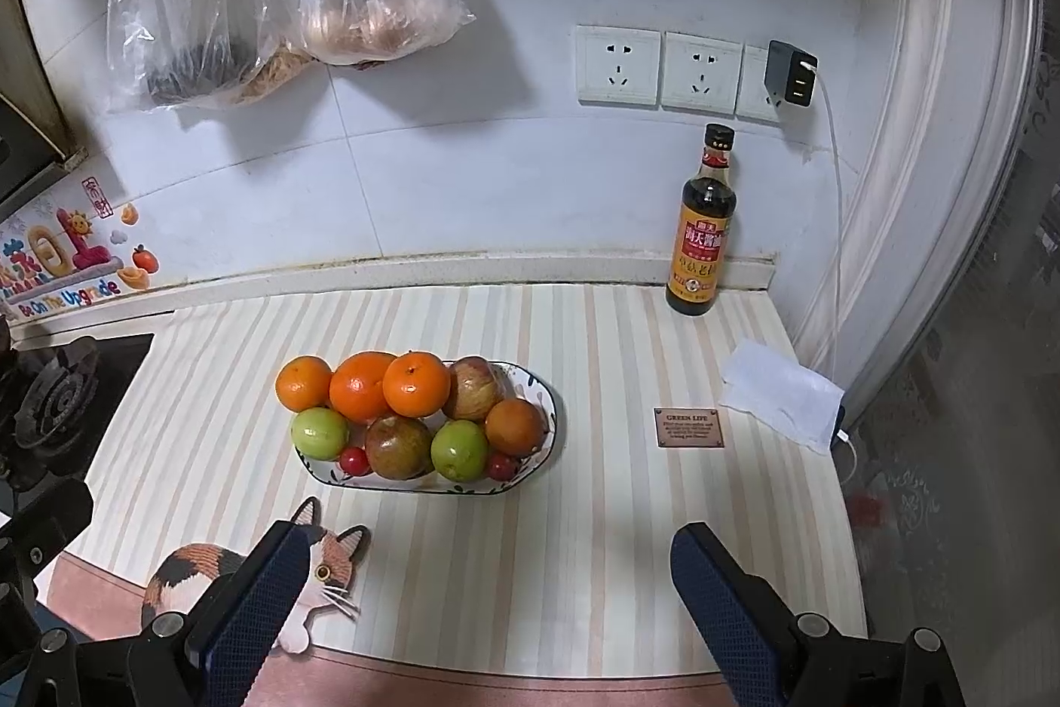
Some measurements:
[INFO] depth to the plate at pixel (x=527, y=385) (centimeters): 49
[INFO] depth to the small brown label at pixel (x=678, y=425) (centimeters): 47
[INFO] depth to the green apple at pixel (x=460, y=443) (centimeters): 42
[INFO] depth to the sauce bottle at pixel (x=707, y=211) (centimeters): 44
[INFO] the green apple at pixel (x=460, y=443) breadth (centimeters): 5
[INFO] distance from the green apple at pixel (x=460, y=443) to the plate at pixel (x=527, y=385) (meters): 0.11
